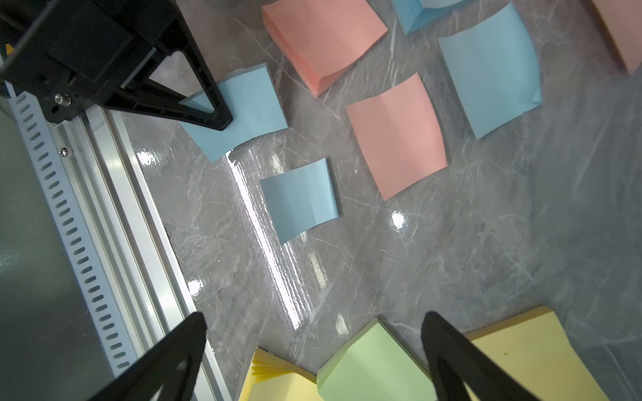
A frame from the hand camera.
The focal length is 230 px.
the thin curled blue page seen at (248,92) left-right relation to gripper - left
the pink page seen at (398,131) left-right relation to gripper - right
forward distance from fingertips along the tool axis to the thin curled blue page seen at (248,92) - 12.6 cm
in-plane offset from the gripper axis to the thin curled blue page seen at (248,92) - 5.2 cm to the left; 7.7 cm up
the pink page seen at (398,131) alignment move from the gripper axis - 7.0 cm to the right; 4.8 cm up
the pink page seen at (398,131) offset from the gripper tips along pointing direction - 13.3 cm
